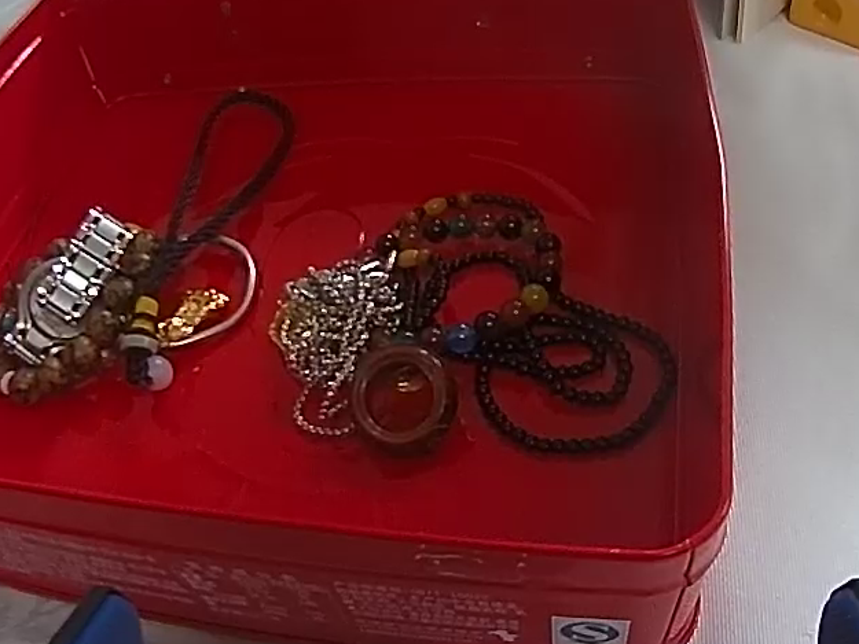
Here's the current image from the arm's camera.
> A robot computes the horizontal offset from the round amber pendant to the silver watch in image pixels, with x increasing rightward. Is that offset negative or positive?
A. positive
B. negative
B.
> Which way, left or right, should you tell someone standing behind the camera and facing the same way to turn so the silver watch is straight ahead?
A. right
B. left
B.
